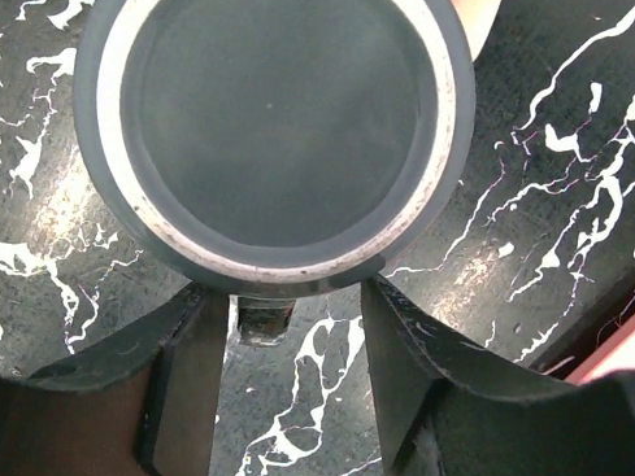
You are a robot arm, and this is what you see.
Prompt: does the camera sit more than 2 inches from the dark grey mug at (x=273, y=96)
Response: Yes.

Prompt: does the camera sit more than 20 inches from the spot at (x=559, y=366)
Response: No.

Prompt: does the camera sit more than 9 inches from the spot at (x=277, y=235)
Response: No.

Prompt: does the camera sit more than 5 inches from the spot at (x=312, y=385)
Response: Yes.

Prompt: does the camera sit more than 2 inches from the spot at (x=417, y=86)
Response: Yes.

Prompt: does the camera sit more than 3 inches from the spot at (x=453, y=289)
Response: Yes.

